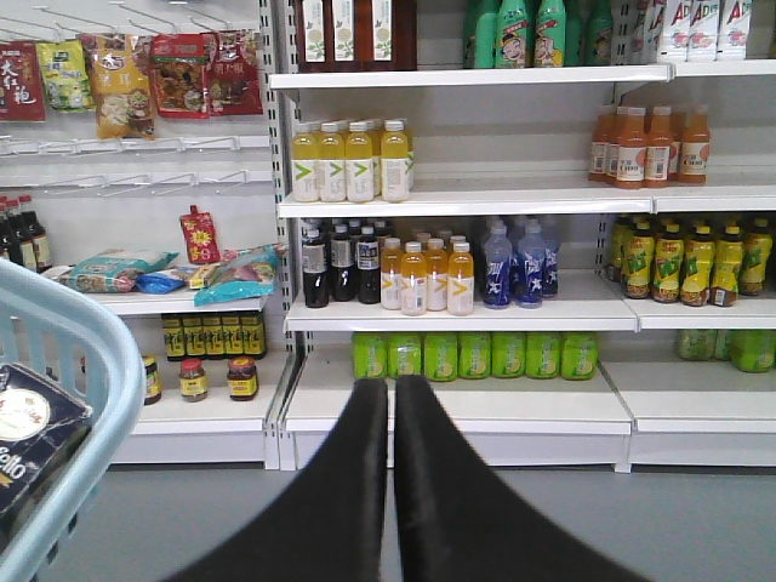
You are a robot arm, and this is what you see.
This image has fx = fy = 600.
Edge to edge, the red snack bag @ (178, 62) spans 144 mm.
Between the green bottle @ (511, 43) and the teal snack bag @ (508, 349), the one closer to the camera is the green bottle.
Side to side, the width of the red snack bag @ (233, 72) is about 138 mm.
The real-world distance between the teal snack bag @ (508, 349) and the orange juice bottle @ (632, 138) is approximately 633 mm.
